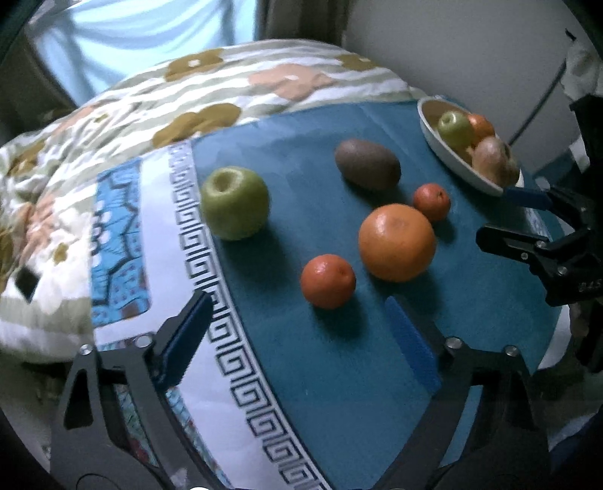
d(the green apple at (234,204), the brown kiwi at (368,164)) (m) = 0.12
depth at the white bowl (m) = 0.21
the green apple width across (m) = 0.05
